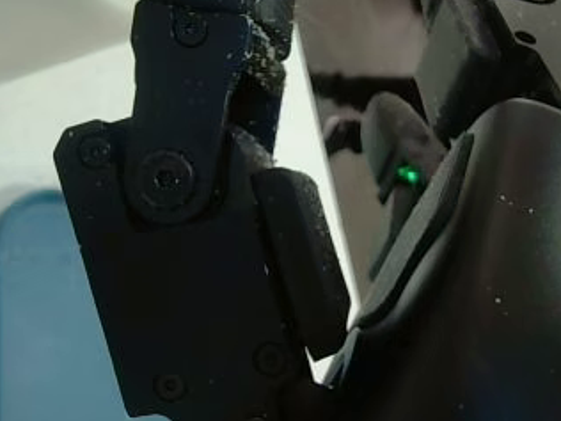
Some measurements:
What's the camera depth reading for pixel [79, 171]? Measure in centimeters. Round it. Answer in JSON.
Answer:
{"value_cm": 8}
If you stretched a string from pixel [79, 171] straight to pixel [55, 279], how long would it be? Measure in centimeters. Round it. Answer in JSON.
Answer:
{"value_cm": 24}
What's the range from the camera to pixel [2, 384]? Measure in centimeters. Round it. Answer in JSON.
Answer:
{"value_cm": 27}
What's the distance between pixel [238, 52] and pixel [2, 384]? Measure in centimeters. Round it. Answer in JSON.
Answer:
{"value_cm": 25}
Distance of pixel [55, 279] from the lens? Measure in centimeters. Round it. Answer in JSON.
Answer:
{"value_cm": 30}
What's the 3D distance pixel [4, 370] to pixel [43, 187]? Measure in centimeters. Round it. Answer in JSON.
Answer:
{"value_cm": 10}
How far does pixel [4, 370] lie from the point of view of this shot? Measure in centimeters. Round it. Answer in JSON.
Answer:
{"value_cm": 27}
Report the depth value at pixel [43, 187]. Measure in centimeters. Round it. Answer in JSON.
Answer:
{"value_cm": 30}
